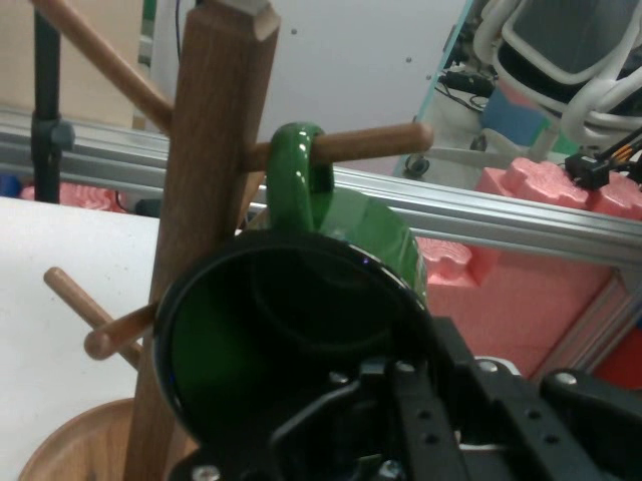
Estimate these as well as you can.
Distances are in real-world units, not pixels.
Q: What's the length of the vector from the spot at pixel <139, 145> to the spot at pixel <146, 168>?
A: about 0.031 m
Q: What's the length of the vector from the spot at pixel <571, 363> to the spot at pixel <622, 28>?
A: about 0.852 m
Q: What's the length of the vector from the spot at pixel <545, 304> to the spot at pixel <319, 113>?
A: about 0.580 m
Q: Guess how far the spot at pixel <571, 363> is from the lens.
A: about 1.280 m
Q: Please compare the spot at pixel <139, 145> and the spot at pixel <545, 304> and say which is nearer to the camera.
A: the spot at pixel <139, 145>
